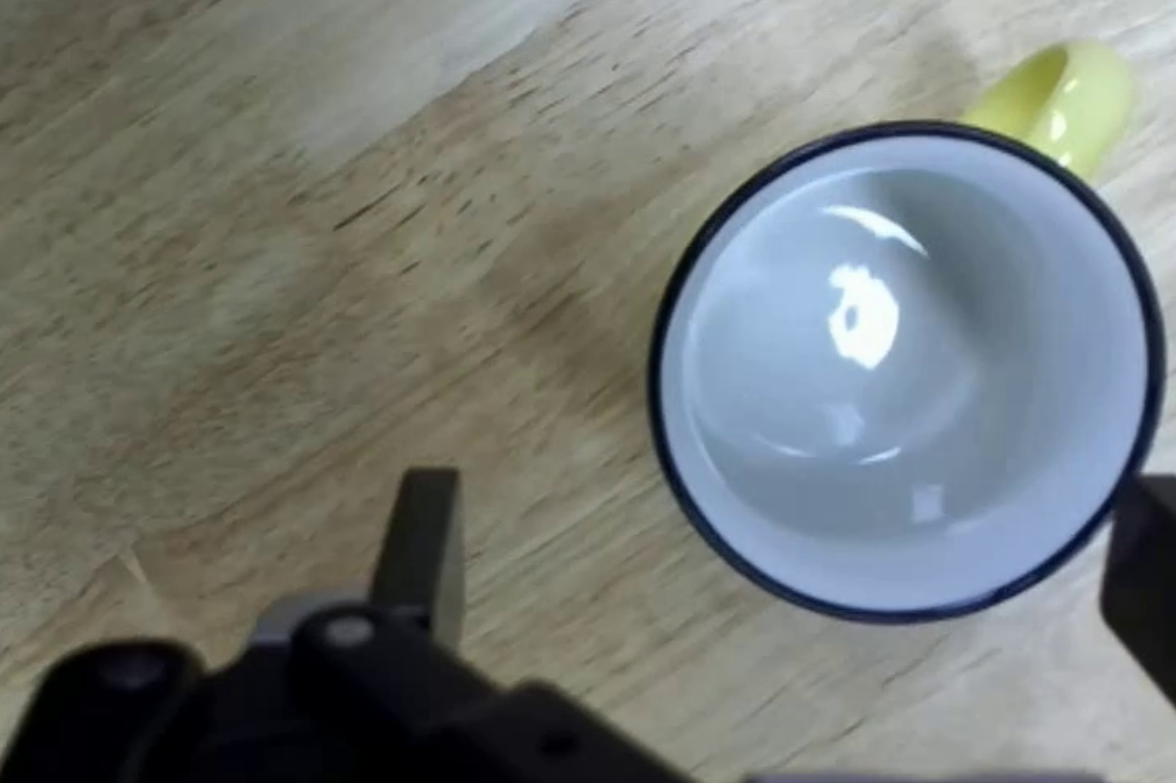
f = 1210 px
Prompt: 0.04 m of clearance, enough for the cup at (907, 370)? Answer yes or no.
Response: No.

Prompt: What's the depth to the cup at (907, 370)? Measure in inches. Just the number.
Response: 11.9

